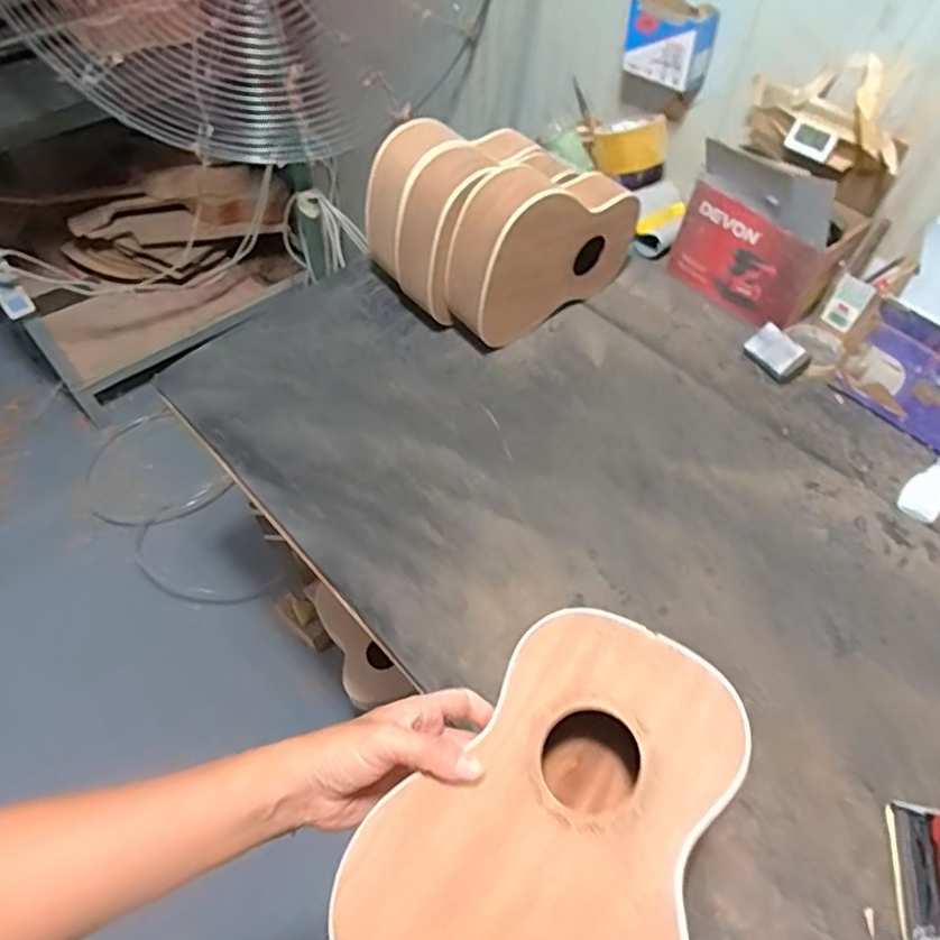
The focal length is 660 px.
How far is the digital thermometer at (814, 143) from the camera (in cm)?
81.4
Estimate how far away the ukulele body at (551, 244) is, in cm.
83.7
